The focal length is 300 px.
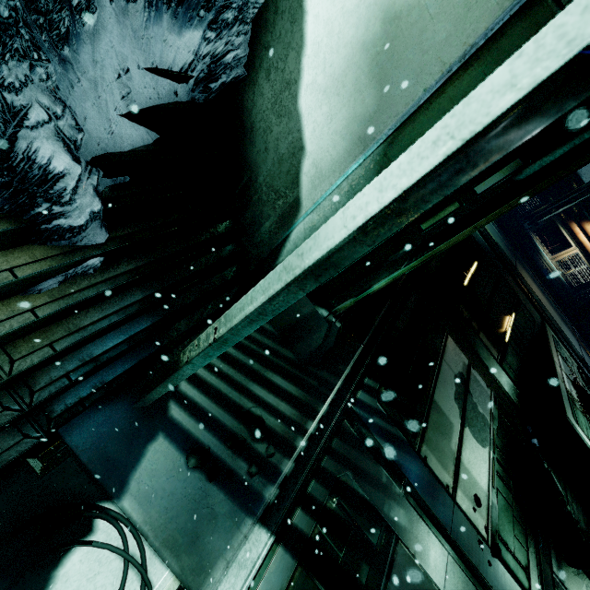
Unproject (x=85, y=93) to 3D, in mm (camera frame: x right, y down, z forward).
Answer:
(-930, -893, 1308)

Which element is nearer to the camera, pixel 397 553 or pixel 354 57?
pixel 354 57

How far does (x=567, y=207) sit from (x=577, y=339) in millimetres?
4813

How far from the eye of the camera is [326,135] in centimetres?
191

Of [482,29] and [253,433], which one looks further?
[253,433]

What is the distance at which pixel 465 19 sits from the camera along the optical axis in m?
1.37

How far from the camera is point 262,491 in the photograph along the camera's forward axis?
2172 millimetres

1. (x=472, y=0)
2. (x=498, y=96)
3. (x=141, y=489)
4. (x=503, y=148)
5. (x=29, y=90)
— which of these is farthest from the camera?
(x=141, y=489)

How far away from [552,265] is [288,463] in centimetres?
1368

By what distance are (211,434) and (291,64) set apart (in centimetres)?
253

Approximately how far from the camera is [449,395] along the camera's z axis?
443 cm

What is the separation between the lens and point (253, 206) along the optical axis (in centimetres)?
246

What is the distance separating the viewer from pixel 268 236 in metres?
2.51

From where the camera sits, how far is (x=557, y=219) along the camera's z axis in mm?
11297

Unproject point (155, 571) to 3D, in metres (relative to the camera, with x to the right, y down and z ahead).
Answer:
(-0.77, 1.53, 1.64)

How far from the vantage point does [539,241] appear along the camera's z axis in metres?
11.7

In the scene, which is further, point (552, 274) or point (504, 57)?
point (552, 274)

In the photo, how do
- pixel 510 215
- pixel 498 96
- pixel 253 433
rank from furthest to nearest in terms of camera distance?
pixel 510 215
pixel 253 433
pixel 498 96

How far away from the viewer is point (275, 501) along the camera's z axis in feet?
7.21

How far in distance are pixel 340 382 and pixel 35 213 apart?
2798 millimetres

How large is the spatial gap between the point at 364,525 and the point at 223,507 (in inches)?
53.8

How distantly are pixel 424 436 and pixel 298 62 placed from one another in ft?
13.0

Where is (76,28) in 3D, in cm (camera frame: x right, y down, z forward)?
(-85, -104, 115)
